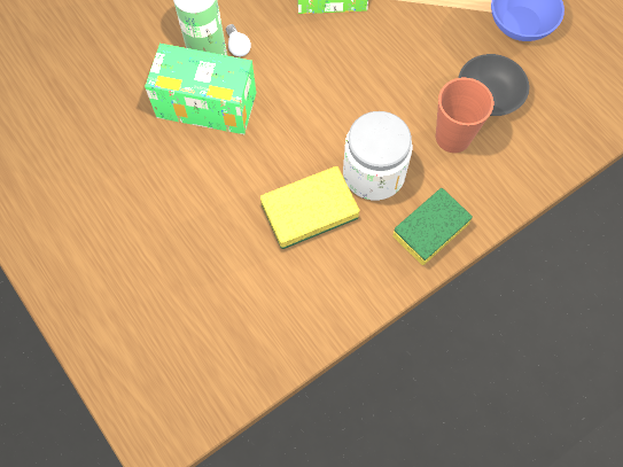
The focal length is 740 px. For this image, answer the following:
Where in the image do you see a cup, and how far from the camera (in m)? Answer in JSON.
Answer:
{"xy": [461, 108], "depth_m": 0.972}

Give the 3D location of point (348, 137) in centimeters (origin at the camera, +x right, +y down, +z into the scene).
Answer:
(4.5, -11.8, 90.7)

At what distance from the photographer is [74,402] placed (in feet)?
5.739

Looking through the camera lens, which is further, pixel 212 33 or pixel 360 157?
pixel 212 33

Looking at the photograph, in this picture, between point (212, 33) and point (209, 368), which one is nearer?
point (209, 368)

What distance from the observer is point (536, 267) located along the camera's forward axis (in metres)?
1.869

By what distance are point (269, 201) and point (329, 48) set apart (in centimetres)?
26.2

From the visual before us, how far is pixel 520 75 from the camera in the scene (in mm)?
1008

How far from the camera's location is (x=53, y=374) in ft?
5.820

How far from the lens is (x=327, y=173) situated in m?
0.948

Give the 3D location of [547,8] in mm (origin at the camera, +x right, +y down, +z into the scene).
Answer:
(339, -322, 1056)

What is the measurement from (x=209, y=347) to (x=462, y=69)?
1.645 ft

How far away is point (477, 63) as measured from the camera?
1.018m

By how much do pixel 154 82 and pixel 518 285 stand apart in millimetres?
1207

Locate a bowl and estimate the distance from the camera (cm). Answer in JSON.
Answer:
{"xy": [499, 80], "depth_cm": 102.5}

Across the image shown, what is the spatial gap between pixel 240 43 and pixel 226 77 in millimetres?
100

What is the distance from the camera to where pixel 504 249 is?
1.888 meters

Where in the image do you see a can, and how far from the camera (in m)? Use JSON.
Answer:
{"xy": [200, 16], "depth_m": 0.922}

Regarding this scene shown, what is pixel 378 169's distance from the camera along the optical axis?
0.881 meters
